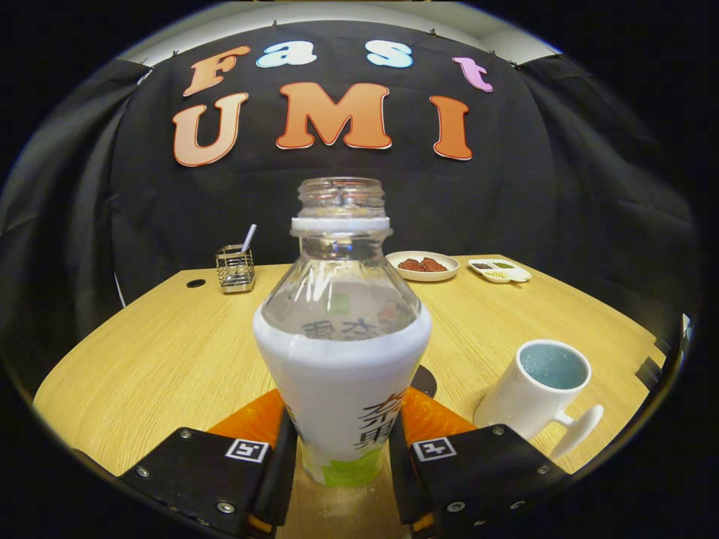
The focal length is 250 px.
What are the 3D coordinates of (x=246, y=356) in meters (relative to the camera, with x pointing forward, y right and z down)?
(0.277, -0.146, 0.130)

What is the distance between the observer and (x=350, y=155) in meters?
0.648

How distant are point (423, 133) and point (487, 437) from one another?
0.861m

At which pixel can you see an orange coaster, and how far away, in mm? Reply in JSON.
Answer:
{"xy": [434, 419], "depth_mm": 89}

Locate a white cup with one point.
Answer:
[543,393]

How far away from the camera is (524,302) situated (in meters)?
0.406

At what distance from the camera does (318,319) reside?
0.069 meters

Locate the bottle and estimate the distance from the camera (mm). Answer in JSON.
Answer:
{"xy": [342, 352], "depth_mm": 65}

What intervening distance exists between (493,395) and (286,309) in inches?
8.05

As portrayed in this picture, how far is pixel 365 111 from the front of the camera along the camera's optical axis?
0.615 meters

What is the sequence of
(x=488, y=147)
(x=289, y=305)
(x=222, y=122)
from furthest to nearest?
(x=488, y=147), (x=222, y=122), (x=289, y=305)

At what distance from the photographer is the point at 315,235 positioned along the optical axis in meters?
0.076

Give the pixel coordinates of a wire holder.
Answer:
(234,268)

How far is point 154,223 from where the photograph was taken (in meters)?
0.604

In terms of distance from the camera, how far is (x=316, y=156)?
2.073ft

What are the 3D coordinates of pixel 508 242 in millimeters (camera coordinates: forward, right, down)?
(855, 603, -131)

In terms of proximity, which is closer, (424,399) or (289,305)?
(289,305)

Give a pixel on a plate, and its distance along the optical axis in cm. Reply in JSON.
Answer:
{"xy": [422, 264], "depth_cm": 58.8}

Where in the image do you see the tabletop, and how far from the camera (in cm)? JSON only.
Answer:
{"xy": [158, 374], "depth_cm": 21.0}

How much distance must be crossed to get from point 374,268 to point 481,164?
36.00 inches

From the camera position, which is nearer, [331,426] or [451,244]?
[331,426]

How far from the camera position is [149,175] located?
542 mm

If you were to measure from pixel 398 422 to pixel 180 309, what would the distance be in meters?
0.479
